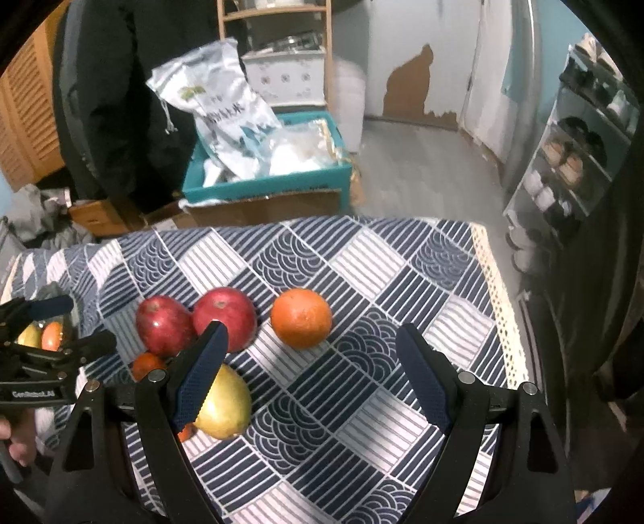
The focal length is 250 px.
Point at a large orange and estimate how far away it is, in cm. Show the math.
Position in the image: (300, 315)
Edge pixels: (279, 296), (322, 340)
Size in the image = sqrt((322 - 279)^2 + (340 - 296)^2) = 62 px
Physical size ≈ 6.2 cm
Distance from the camera = focal length * physical size / size in the image = 250 * 6.2 / 62 = 25.0 cm
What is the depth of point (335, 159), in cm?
44.5
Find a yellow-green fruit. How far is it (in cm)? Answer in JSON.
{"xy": [224, 415], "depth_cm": 17.5}
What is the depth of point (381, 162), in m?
1.103
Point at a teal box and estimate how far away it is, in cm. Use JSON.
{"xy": [336, 177], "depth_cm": 47.2}
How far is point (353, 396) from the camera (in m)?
0.231
